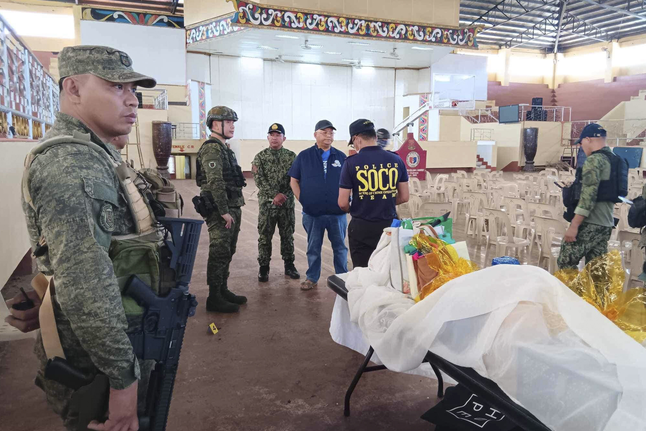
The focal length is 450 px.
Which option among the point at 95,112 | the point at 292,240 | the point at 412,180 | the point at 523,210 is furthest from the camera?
the point at 412,180

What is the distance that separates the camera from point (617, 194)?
3589 millimetres

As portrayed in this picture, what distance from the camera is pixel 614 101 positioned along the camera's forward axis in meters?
25.9

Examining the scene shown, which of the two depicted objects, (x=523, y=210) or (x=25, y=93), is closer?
(x=25, y=93)

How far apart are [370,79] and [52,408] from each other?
2299 centimetres

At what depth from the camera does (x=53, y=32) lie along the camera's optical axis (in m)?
19.8

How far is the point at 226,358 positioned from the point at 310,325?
0.80m

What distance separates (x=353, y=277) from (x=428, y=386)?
0.89 meters

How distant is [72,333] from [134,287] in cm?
21

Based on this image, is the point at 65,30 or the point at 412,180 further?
the point at 65,30

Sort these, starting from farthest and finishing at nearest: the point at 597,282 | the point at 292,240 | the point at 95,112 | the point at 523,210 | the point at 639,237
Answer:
the point at 523,210, the point at 292,240, the point at 639,237, the point at 597,282, the point at 95,112

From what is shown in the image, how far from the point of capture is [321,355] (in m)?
3.16

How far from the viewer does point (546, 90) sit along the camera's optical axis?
2977 cm

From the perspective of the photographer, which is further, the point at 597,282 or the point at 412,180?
the point at 412,180

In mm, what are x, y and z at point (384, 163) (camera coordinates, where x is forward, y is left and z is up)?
(3474, -471, 403)

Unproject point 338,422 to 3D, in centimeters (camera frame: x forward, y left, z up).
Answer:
(239, -8, -110)

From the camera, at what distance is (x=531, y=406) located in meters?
1.35

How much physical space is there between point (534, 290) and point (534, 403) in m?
0.36

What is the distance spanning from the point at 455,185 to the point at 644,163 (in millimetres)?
12425

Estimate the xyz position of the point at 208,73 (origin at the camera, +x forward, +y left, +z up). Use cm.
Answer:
(1985, 503, 623)

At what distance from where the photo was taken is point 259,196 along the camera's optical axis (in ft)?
16.1

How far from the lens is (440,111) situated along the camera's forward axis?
73.7 feet

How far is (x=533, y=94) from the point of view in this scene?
29.4 metres
